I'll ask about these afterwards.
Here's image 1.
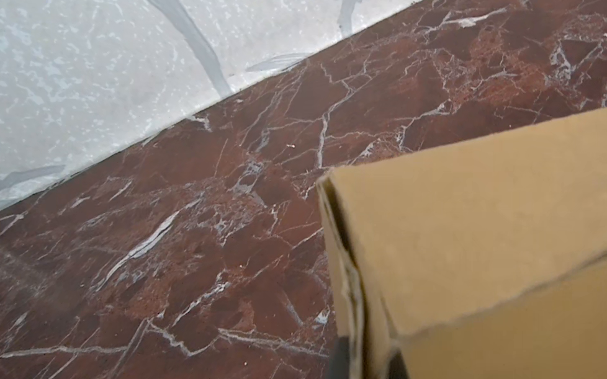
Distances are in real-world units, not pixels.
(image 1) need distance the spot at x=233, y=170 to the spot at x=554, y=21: 0.421 m
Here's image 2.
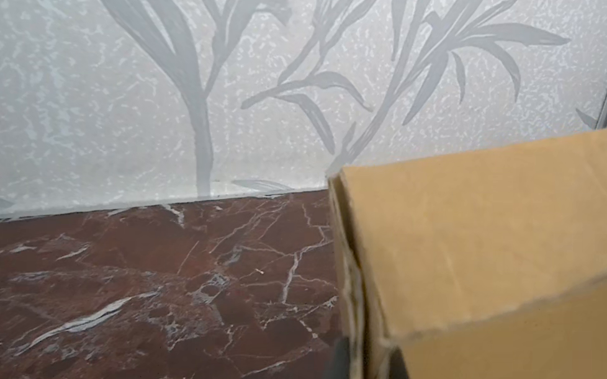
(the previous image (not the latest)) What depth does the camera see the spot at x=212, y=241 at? 0.450 m
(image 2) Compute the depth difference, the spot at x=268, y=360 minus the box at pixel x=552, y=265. 0.384 m
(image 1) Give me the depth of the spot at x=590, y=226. 0.071 m
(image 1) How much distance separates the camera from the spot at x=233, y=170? 0.506 m
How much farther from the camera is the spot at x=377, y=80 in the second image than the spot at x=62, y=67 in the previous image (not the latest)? 0.094 m
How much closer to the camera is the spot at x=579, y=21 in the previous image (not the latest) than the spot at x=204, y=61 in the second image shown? 0.175 m
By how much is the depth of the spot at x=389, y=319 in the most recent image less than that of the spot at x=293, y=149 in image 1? 0.419 m
